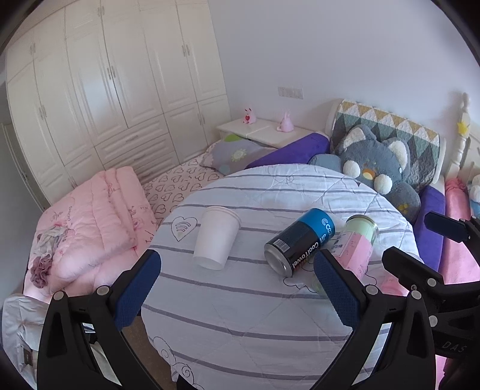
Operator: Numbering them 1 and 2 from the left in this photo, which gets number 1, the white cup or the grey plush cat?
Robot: The white cup
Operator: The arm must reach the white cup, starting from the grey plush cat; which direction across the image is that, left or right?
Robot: Left
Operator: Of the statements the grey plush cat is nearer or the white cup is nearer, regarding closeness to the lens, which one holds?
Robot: The white cup is nearer
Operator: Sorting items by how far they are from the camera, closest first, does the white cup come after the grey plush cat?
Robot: No
